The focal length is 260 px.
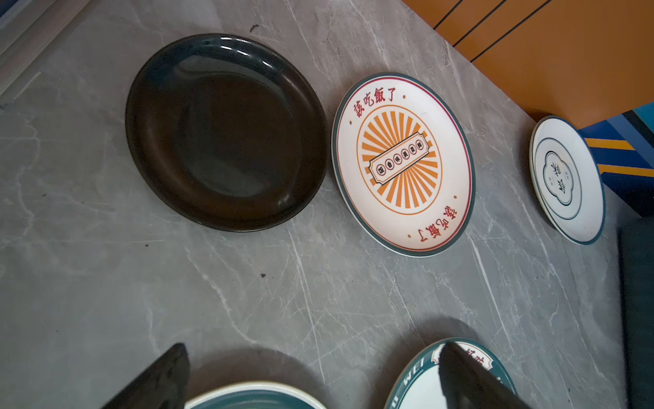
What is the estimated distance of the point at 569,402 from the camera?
0.325m

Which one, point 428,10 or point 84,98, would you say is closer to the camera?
point 84,98

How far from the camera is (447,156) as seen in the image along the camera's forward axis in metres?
0.305

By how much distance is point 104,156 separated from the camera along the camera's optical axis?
0.570 ft

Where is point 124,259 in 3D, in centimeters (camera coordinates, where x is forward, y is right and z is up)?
(16.7, -13.6, -3.5)

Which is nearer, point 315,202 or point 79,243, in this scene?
point 79,243

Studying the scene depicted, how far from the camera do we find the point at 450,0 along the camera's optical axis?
33.8 cm

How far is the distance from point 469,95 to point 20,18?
1.437ft

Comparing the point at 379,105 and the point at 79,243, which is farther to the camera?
the point at 379,105

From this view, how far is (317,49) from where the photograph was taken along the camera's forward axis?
267 millimetres

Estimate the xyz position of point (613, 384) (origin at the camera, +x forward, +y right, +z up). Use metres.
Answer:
(0.370, 0.395, -0.234)

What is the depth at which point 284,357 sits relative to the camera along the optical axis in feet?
0.648

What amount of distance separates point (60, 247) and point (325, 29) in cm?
28.5

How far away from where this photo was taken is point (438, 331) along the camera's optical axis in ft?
0.863

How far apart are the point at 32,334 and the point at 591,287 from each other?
2.023ft

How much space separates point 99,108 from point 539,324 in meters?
0.494

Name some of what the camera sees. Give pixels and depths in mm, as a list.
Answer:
- black plate (227, 131): 203 mm
- tabletop (75, 264): 156 mm

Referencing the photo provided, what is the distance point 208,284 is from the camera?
18.5 cm
